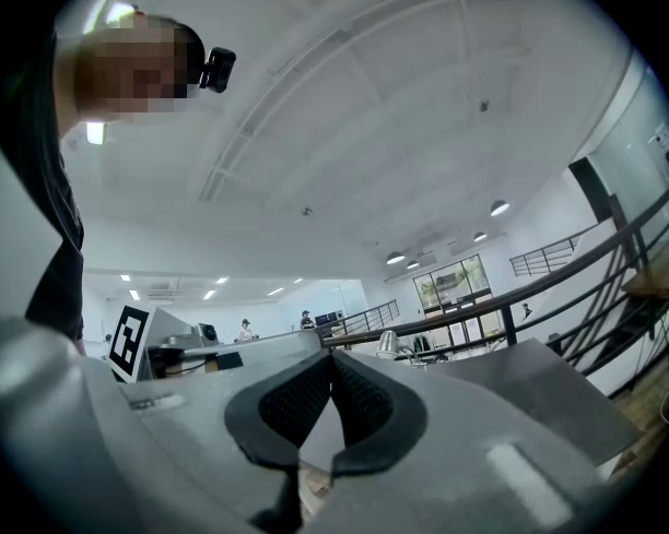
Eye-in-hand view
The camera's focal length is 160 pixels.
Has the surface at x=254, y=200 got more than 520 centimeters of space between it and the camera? nope
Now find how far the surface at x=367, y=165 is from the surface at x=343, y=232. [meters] 2.306
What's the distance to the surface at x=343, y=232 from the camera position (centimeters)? 499.2
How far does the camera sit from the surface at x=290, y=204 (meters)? 3.444
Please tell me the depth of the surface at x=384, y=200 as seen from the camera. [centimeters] 401.7
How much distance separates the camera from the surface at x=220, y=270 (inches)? 89.3
